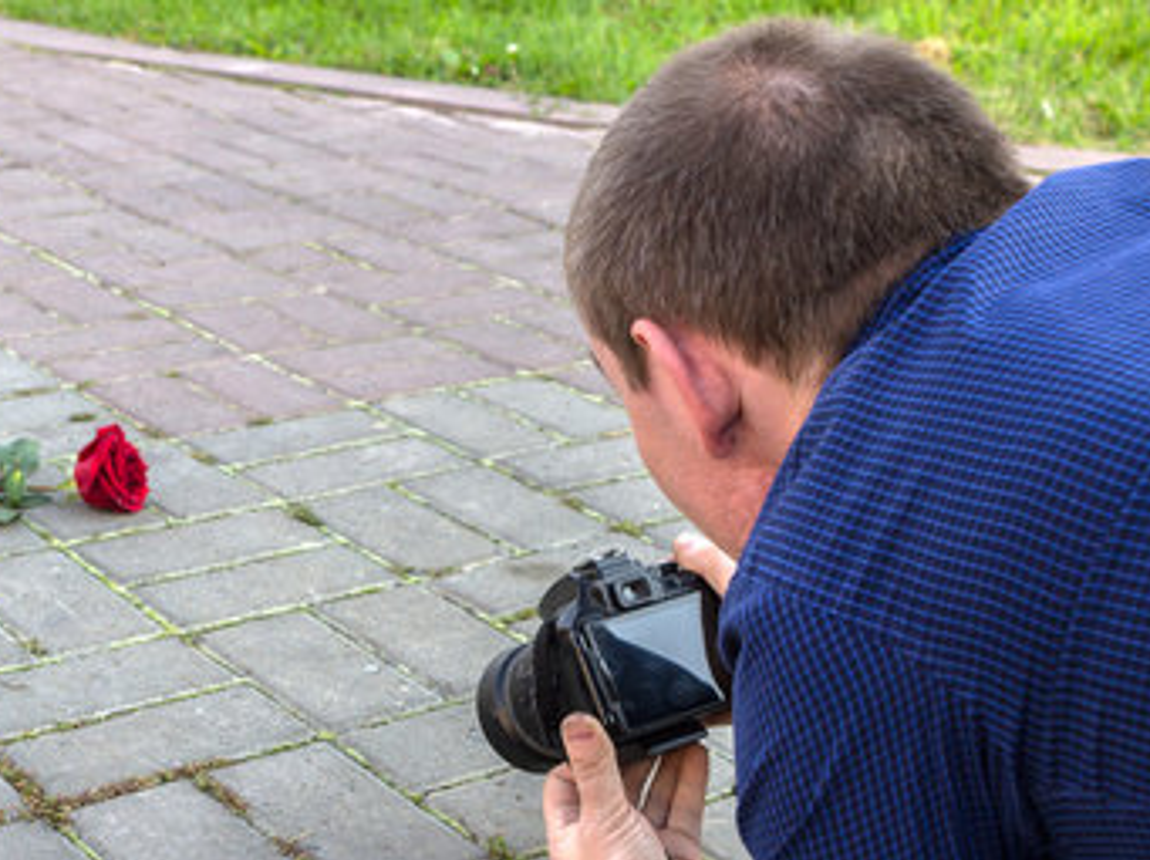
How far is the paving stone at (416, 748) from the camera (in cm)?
308.6
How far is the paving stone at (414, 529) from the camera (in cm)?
383.0
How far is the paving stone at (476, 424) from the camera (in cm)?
435.9
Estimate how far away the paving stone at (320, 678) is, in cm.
331.2
